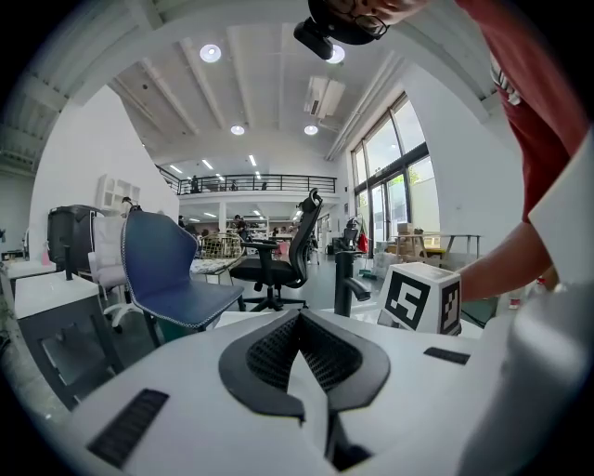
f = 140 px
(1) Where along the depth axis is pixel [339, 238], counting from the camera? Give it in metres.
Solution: 5.306
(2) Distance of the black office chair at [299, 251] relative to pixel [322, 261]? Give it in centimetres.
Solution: 335.5
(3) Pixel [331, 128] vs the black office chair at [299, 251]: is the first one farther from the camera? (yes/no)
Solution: yes
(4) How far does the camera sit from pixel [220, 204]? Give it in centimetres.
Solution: 549.0
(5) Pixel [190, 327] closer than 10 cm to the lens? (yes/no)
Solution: no
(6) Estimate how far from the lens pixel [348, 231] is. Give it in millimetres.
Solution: 4263
